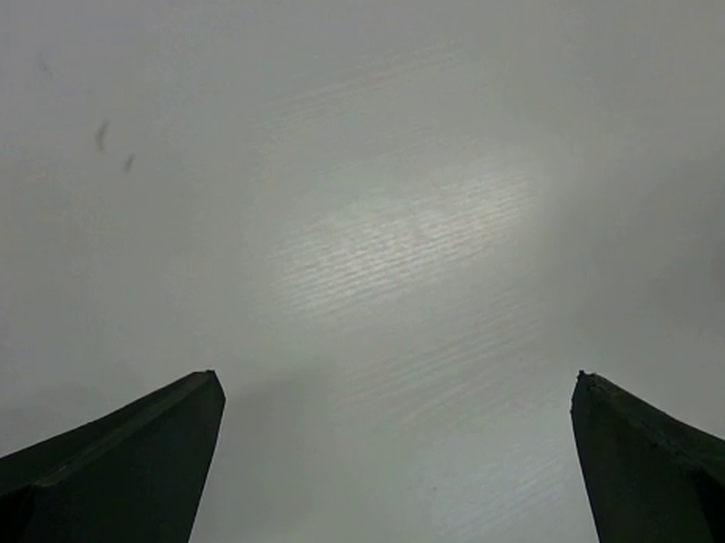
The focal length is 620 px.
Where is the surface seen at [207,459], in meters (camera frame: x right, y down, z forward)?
(-0.036, 0.044, 0.145)

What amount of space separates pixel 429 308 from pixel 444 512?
114 millimetres

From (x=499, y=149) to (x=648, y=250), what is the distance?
4.62 inches

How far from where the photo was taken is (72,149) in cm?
30.0

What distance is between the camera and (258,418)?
31.1 cm

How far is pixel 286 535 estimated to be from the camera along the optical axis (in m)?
0.31

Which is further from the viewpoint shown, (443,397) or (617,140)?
(617,140)

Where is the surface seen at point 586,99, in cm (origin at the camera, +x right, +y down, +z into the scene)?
(13.6, -10.4, 36.7)

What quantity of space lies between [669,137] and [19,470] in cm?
39.7

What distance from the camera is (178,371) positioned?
30.4 cm

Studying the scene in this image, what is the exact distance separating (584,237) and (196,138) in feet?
0.73

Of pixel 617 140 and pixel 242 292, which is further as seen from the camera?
pixel 617 140

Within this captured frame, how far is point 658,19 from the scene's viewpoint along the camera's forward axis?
38.3 centimetres

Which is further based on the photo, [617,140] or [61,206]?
[617,140]

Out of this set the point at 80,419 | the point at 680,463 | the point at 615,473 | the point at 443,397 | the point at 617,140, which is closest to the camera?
the point at 680,463

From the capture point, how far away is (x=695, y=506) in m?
0.08

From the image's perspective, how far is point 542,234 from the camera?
1.165 ft

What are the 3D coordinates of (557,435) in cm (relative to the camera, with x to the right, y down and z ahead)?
(11.6, 9.7, 35.0)

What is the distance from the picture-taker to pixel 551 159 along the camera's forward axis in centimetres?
35.9

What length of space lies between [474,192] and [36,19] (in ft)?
0.74

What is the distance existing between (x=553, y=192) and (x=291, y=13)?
17.4 cm

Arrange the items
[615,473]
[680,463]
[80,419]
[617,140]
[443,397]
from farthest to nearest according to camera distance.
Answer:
1. [617,140]
2. [443,397]
3. [80,419]
4. [615,473]
5. [680,463]

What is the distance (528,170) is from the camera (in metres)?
0.35
